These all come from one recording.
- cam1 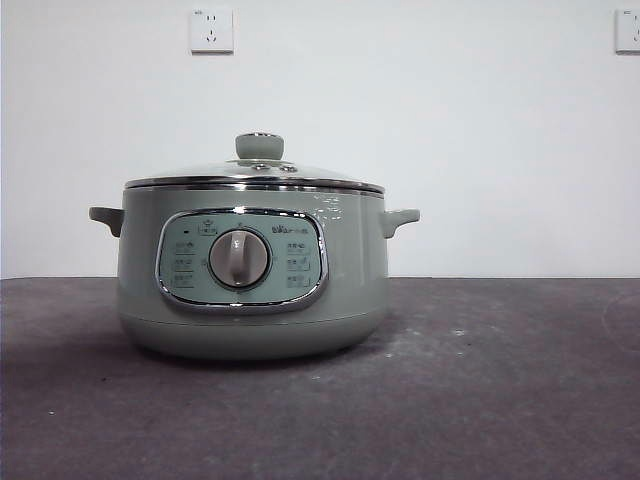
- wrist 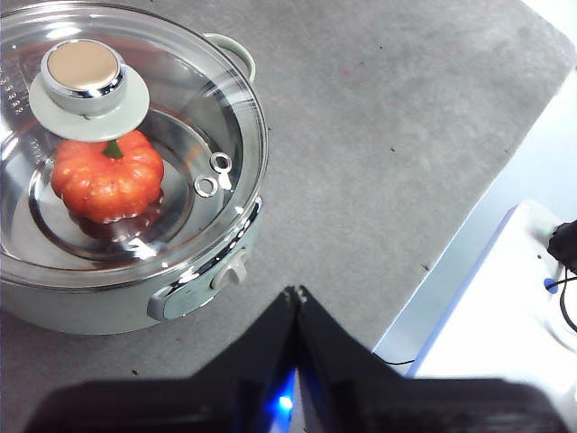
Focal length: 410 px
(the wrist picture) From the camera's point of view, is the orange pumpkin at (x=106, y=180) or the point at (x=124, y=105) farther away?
orange pumpkin at (x=106, y=180)
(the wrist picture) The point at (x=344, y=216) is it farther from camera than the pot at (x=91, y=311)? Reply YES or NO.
YES
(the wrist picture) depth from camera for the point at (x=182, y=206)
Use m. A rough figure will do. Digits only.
0.39
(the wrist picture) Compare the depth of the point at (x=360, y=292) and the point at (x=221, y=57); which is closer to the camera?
point at (x=221, y=57)
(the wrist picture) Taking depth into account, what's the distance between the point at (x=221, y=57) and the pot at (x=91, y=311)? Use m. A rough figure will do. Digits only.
0.23
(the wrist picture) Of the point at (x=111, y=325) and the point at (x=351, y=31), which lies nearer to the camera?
point at (x=111, y=325)
